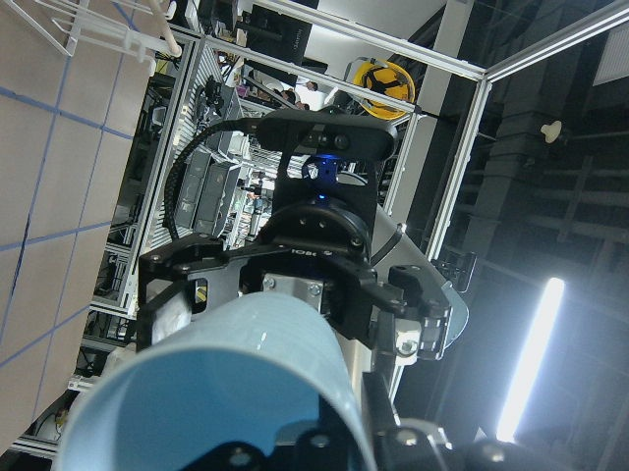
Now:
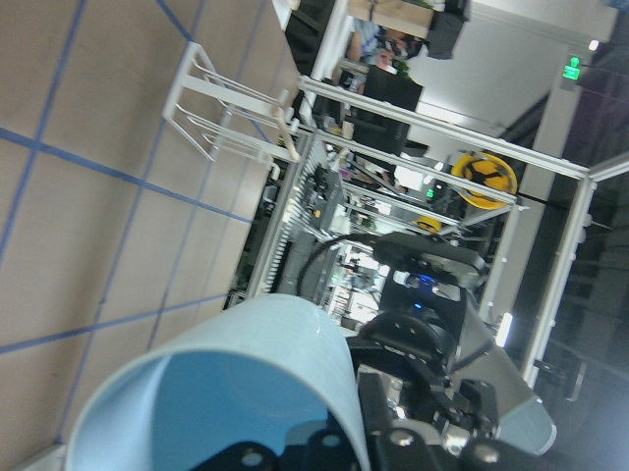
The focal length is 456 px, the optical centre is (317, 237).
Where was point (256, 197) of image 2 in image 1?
[137, 109]
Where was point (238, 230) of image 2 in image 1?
[117, 147]
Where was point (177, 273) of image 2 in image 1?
[43, 198]
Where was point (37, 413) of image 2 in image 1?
out of view
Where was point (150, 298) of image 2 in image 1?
[10, 229]
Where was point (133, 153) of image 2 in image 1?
out of view
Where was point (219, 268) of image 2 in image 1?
[100, 192]
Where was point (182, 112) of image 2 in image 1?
out of view
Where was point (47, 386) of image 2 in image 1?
out of view
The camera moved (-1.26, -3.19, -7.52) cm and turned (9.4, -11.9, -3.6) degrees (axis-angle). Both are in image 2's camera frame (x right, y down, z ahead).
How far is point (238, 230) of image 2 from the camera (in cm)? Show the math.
Same point in image 1: (117, 147)
Lens distortion: small
With the camera's turn undone = (117, 147) rotated by (-9.4, 11.9, 3.6) degrees = (228, 218)
Disparity in y = 218 - 230 = -12 px
Pixels from centre = 218 - 237 = -19 px
Depth = (focal length * move down - pixels from centre * move ahead) / disparity = (456 * (-3.19) - (-19) * (-7.52)) / (-12) = (-1454.64 - 142.88) / (-12) = -1597.52 / (-12) = 133.1 cm
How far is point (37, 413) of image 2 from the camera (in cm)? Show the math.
Same point in image 1: out of view, so can't triangulate
Depth ≈ 65.2 cm
